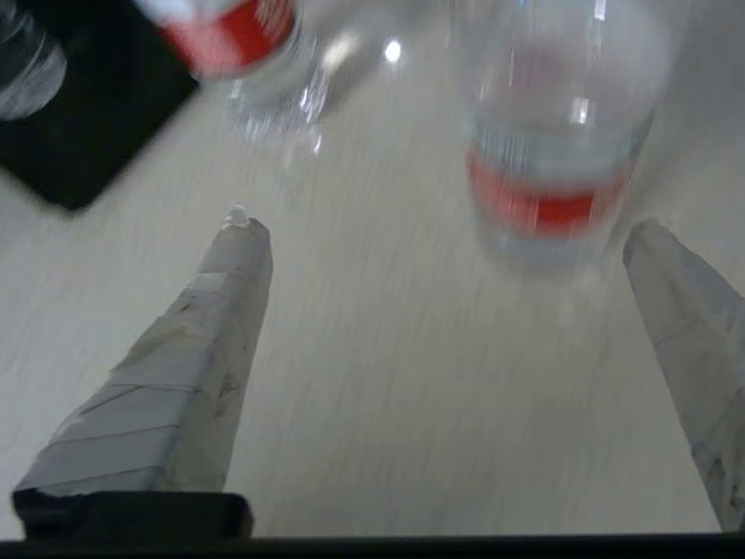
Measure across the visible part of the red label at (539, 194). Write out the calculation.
True size ≈ 5.2 cm
Edges: (474, 191), (619, 199)
Size in the image = sqrt((619 - 474)^2 + (199 - 191)^2) = 145 px
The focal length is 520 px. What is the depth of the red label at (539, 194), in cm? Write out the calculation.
Depth = focal length * true size / size in the image = 520 * 5.2 / 145 = 18.6 cm
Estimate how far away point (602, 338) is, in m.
0.232
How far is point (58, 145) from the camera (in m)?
0.343
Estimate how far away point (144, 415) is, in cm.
7.2
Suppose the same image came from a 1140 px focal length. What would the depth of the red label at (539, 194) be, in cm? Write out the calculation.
Depth = focal length * true size / size in the image = 1140 * 5.2 / 145 = 40.9 cm
